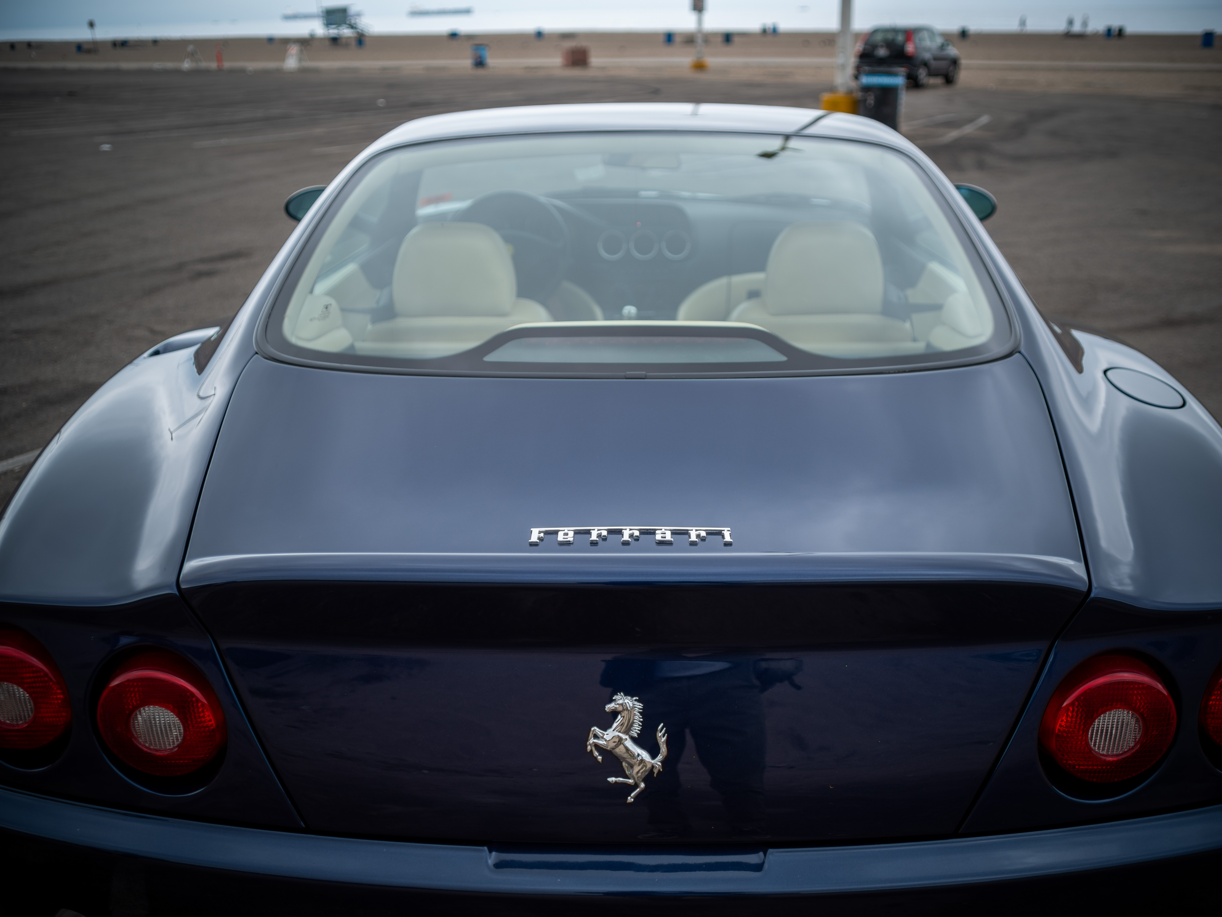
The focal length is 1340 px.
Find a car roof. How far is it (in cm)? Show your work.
Pixel: (636, 122)
Edges: (365, 152), (899, 135)
Size in pixels = √((899 - 365)² + (152 - 135)²) = 534 px
Actual size ≈ 116.1 cm
Distance = focal length × actual size / size in pixels = 1340 × 116.1 / 534 = 291.3 cm
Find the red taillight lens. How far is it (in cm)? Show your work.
Pixel: (1108, 720)
Edges: (1049, 753), (1165, 688)
Size in pixels = √((1165 - 1049)² + (753 - 688)²) = 133 px
Actual size ≈ 16.5 cm
Distance = focal length × actual size / size in pixels = 1340 × 16.5 / 133 = 166.2 cm
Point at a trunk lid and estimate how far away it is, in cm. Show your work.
Pixel: (704, 635)
Edges: (189, 593), (1080, 593)
Size in pixels = 1080 - 189 = 891 px
Actual size ≈ 109.4 cm
Distance = focal length × actual size / size in pixels = 1340 × 109.4 / 891 = 164.5 cm
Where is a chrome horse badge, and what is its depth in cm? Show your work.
Pixel: (628, 745)
Edges: (615, 695), (642, 791)
Size in pixels = √((642 - 615)² + (791 - 695)²) = 100 px
Actual size ≈ 12.0 cm
Distance = focal length × actual size / size in pixels = 1340 × 12.0 / 100 = 160.8 cm
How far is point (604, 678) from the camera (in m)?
1.609
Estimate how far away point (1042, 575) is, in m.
1.616
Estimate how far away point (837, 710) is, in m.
1.618
